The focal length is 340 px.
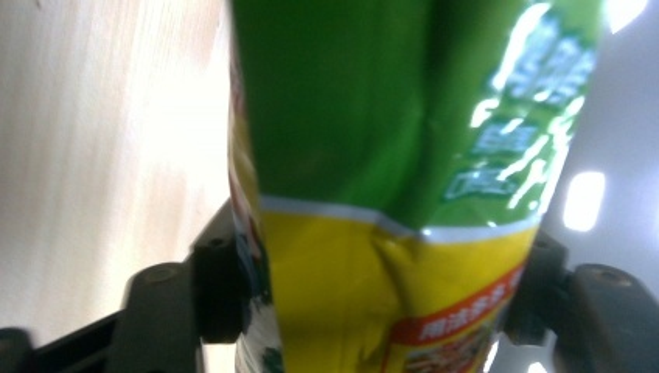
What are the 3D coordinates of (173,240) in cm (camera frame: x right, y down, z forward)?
(-9.4, 3.3, 20.3)

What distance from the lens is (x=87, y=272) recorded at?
0.15 metres

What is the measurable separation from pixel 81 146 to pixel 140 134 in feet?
0.10

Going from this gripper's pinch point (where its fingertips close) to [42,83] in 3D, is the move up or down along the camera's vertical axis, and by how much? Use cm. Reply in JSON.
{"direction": "up", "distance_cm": 4.4}

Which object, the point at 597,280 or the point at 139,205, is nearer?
the point at 597,280

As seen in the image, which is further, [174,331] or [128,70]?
[128,70]

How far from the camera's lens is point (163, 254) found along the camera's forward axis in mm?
199

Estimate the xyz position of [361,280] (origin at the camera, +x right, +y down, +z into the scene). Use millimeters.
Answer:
(6, 17, 63)

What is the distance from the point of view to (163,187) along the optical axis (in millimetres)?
187

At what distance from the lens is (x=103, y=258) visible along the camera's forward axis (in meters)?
0.16

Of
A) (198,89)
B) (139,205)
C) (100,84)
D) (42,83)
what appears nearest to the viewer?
(42,83)

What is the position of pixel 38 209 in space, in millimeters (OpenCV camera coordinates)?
(-110, 9, 126)

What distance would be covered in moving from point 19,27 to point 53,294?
0.10 meters

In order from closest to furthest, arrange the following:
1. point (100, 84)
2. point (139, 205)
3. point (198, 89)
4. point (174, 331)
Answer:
point (174, 331) → point (100, 84) → point (139, 205) → point (198, 89)

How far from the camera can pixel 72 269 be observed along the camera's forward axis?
5.68 inches

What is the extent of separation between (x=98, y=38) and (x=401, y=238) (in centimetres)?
14.9

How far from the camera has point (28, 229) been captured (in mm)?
124

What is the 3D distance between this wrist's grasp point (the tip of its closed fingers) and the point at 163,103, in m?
0.12

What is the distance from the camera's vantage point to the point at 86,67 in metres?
0.13

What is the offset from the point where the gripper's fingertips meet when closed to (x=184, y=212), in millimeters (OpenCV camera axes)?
(-98, 9, 95)

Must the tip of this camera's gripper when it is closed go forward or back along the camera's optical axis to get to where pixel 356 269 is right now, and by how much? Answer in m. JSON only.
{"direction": "back", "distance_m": 0.050}

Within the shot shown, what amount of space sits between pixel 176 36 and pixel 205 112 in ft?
0.16

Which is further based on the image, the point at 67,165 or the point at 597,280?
the point at 67,165

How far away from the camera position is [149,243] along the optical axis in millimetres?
186

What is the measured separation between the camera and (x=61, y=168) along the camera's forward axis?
0.13 meters

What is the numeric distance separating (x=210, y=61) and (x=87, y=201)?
0.11m

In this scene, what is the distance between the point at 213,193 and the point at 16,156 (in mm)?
122
